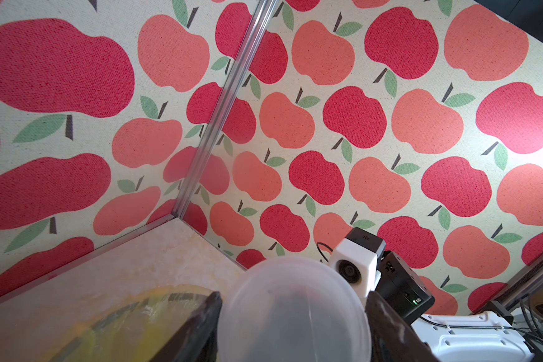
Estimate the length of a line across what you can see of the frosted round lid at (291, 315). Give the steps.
Actual size ≈ 5.9 cm
Edge pixels: (220, 315), (365, 315)
Apparent size = 365 - 220 = 145 px
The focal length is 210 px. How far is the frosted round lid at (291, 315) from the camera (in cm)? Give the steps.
Distance from the camera = focal length × actual size / apparent size = 210 × 5.9 / 145 = 8.5 cm
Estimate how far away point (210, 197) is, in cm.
77.4
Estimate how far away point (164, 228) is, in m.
0.679
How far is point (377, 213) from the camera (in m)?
0.651
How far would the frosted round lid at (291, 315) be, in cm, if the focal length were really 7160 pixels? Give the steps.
Distance from the camera = focal length × actual size / apparent size = 7160 × 5.9 / 145 = 291.3 cm
